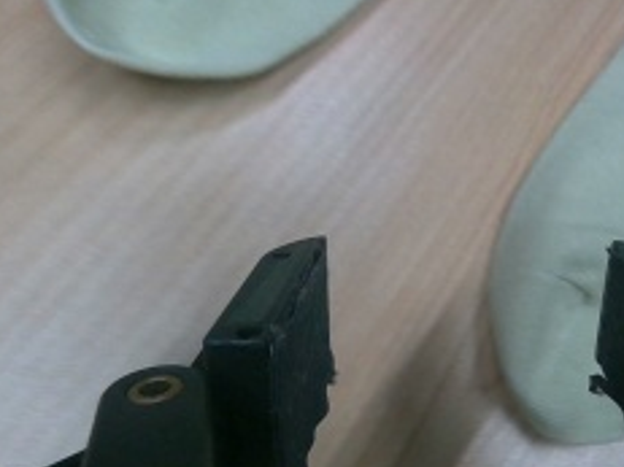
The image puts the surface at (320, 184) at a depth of 15.3 cm.
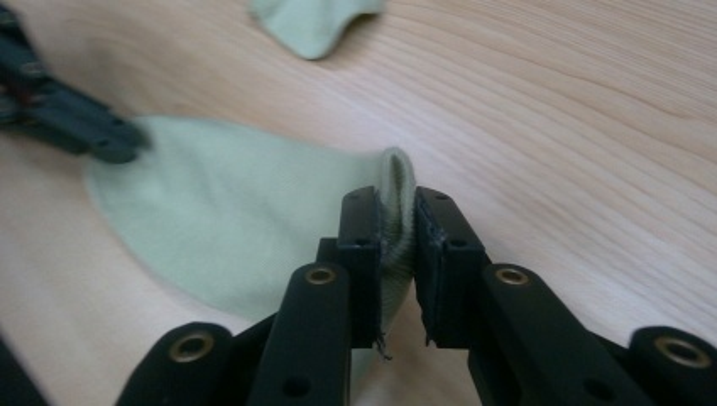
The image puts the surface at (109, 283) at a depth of 16.1 cm.
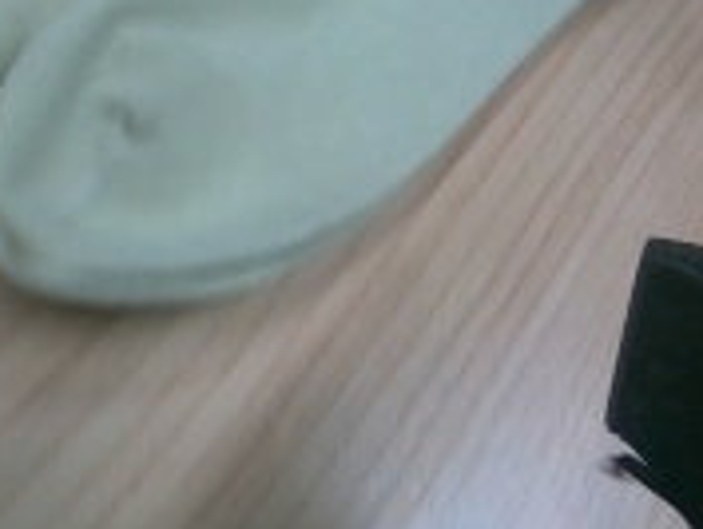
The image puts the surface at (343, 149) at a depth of 16.3 cm.
